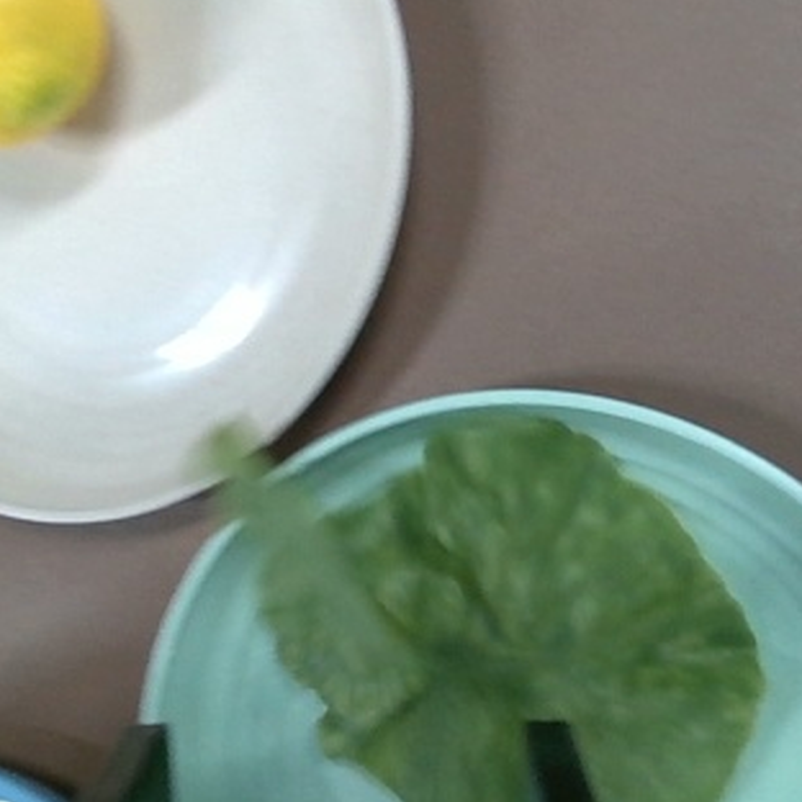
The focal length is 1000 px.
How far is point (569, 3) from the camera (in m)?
0.244
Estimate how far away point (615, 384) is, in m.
0.244
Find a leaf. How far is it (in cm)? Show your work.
Location: (512, 587)
Edges: (324, 701), (706, 563)
Apparent size = sqrt((706 - 324)^2 + (701 - 563)^2) = 406 px
Real size: about 9.2 cm
Depth = focal length * real size / apparent size = 1000 * 9.2 / 406 = 22.7 cm
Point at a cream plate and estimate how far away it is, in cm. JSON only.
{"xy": [37, 320], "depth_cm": 28.6}
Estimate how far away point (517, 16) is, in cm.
24.8
